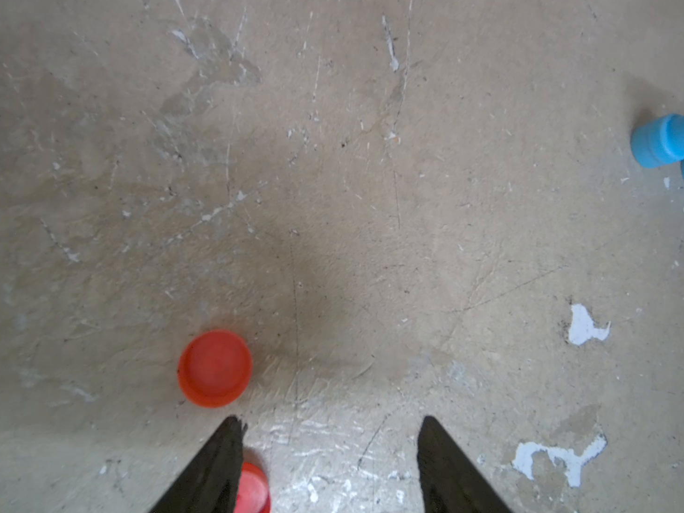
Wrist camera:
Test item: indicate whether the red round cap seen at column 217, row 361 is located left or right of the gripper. Left
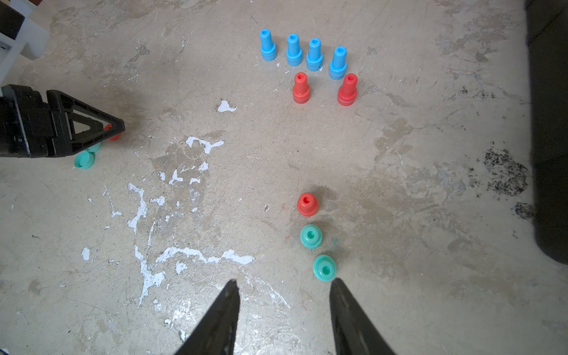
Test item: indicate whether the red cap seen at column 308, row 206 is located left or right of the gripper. Right
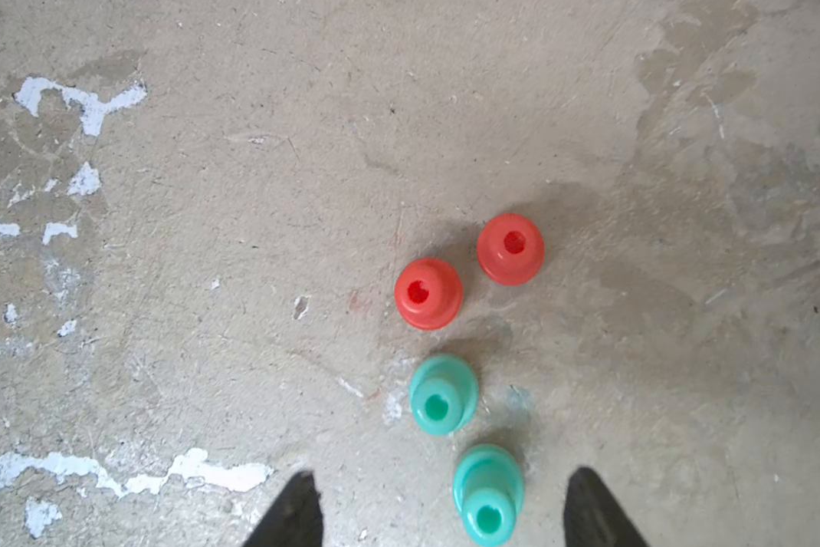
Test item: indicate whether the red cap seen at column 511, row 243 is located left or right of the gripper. Right
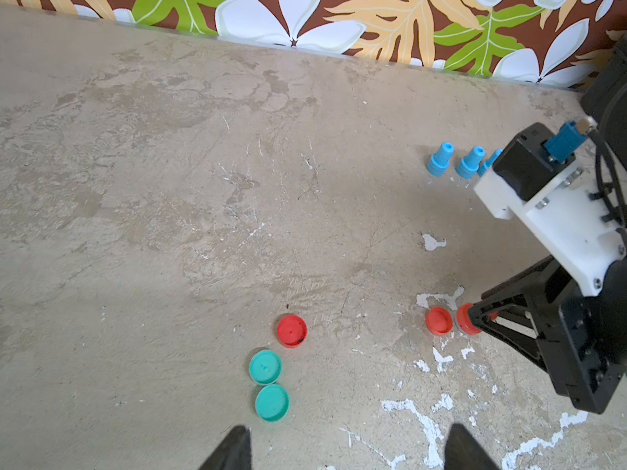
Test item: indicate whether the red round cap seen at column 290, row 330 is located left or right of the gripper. Left
